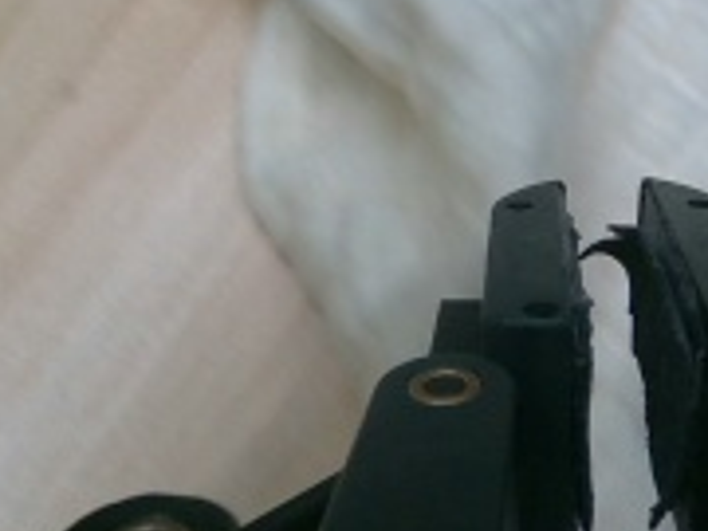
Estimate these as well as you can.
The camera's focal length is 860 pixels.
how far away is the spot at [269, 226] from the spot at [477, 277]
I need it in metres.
It's about 0.037 m.
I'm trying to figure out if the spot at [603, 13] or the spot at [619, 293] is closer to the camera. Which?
The spot at [619, 293], I think.
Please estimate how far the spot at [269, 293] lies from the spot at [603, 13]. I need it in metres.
The distance is about 0.086 m.
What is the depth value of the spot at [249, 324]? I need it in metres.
Somewhere near 0.149 m.
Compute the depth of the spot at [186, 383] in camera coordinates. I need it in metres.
0.146 m.
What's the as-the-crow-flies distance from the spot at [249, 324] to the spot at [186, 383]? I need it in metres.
That's roughly 0.013 m.
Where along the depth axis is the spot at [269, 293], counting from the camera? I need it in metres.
0.150 m.
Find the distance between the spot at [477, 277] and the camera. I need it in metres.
The spot at [477, 277] sits about 0.148 m away.
